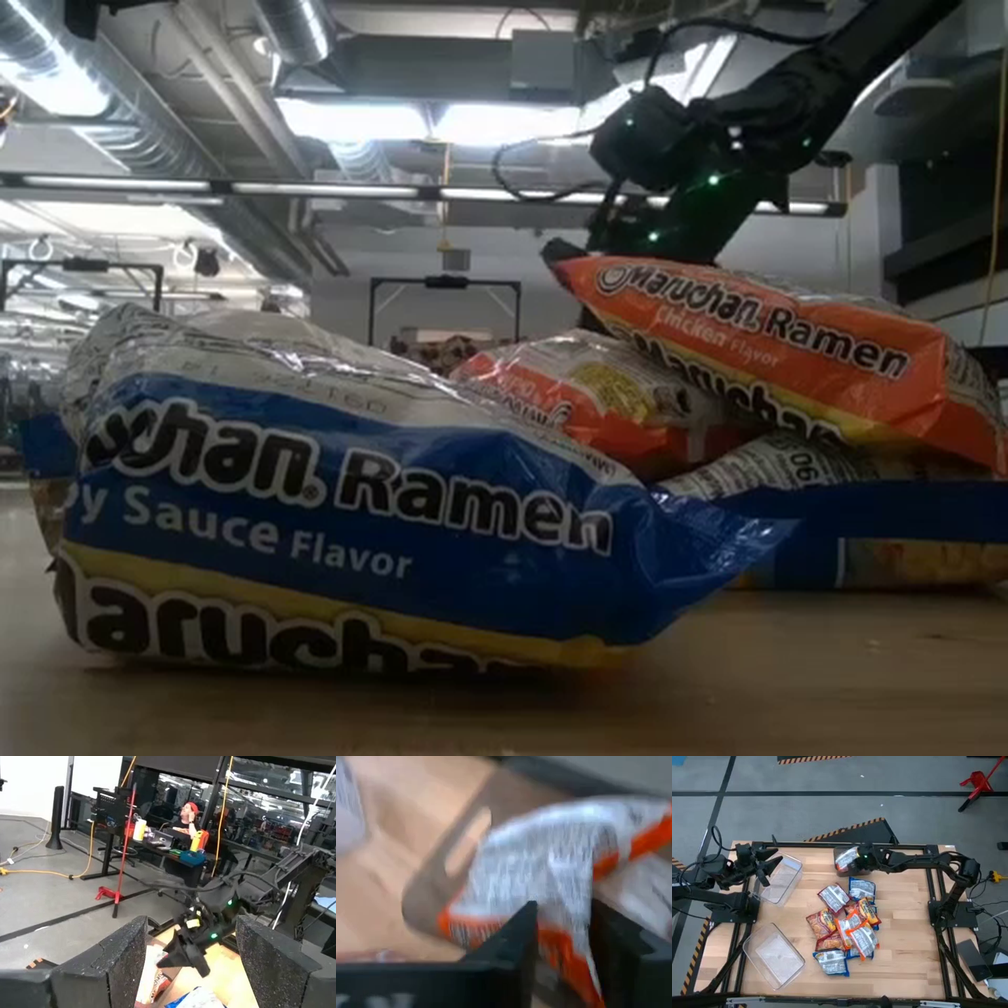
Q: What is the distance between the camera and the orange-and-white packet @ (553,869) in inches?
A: 4.2
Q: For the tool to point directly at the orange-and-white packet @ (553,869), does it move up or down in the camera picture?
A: up
